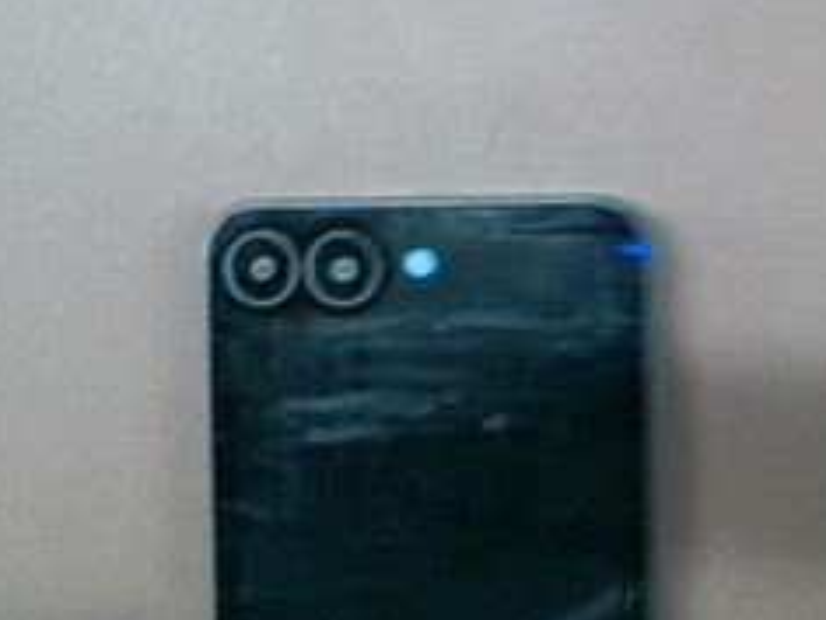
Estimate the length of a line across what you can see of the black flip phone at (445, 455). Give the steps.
Physical span ≈ 7.0 cm
Endpoints: (215, 455), (645, 455)
Span in the image = 645 − 215 = 430 px
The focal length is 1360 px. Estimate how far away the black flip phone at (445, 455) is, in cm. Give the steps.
Depth = focal length × physical span ÷ span in the image = 1360 × 7.0 ÷ 430 = 22.1 cm
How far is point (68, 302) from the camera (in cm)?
23.3
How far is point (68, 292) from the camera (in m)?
0.23
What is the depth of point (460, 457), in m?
0.22
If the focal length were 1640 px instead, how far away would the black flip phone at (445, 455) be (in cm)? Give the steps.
Depth = focal length × physical span ÷ span in the image = 1640 × 7.0 ÷ 430 = 26.7 cm
